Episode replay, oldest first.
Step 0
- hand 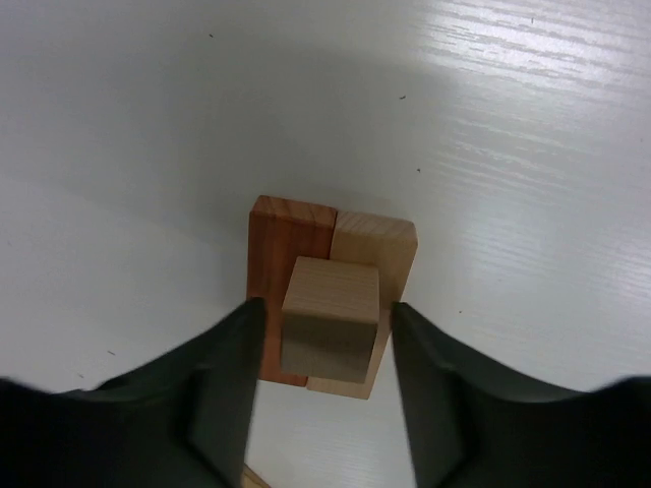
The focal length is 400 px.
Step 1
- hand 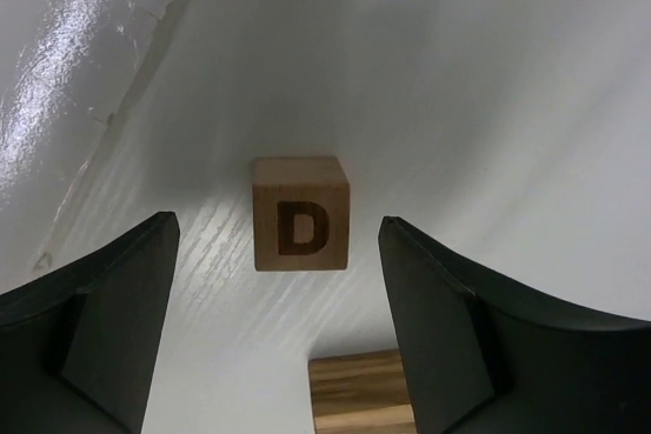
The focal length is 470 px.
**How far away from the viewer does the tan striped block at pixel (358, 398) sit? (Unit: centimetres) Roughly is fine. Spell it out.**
Seventeen centimetres

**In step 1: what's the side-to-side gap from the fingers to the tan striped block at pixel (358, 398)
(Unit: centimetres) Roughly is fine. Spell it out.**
Right by three centimetres

